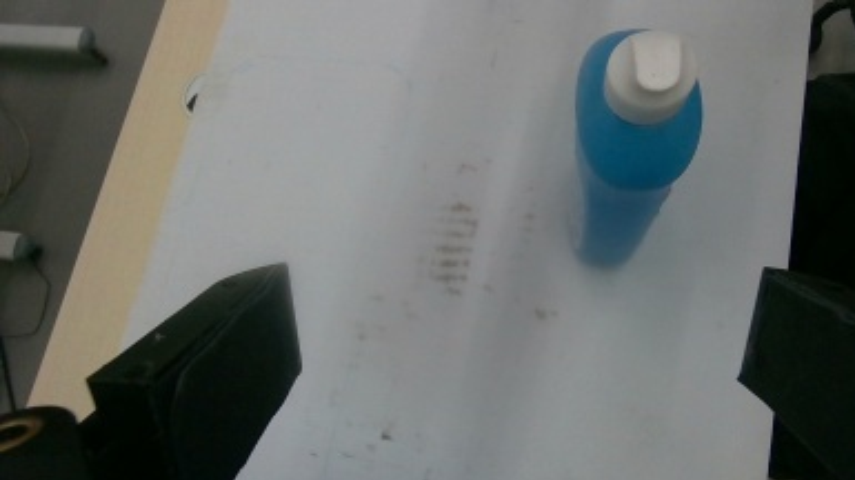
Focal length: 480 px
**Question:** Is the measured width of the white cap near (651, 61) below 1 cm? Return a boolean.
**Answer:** false

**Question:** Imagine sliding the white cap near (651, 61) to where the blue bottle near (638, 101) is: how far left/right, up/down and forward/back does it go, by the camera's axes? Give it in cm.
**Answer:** left: 0.2 cm; down: 1.1 cm; forward: 0.8 cm

